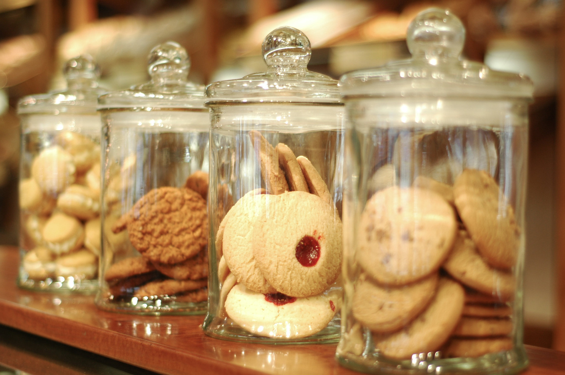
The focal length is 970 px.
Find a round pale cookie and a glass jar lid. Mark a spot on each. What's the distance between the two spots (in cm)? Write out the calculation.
Round pale cookie: pixel (278, 312), depth: about 67.7 cm
Glass jar lid: pixel (435, 67), depth: about 60.7 cm
Offset across the image: about 18.9 cm
Depth offset = 67.7 - 60.7 = 7.0 cm
Total distance = sqrt(offset across the image^2 + depth offset^2) = sqrt(18.9^2 + 7.0^2) = 20.2 cm
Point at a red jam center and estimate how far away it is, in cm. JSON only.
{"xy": [279, 299], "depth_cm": 67.9}
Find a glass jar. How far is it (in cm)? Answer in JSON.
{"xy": [275, 201], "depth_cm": 67.5}
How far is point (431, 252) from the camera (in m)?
0.59
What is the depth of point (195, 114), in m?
0.82
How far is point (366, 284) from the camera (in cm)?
61.1
